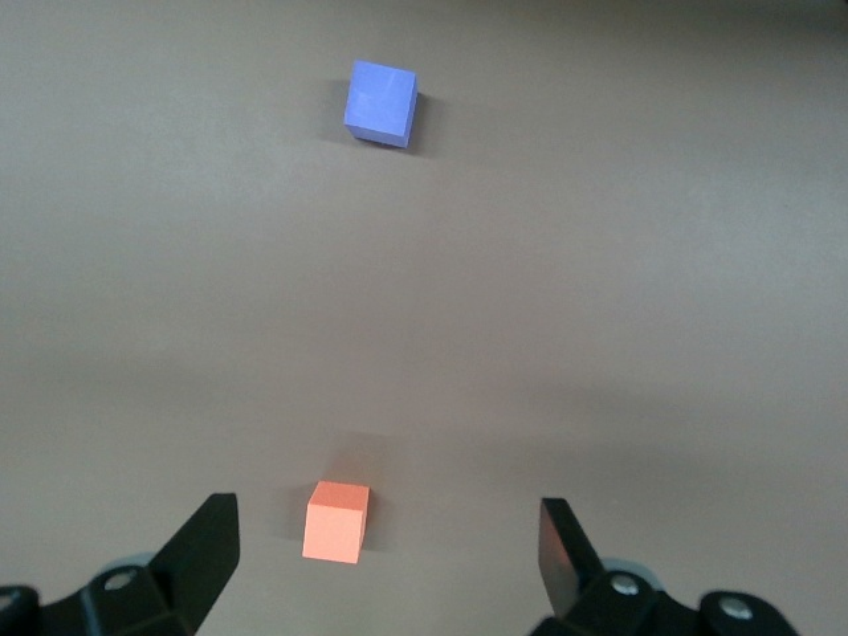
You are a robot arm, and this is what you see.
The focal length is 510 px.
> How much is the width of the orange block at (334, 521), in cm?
~6.5 cm.
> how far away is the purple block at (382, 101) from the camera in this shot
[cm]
~49.1 cm.
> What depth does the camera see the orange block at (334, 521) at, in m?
~0.556 m.
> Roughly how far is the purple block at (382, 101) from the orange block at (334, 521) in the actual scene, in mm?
~438 mm.
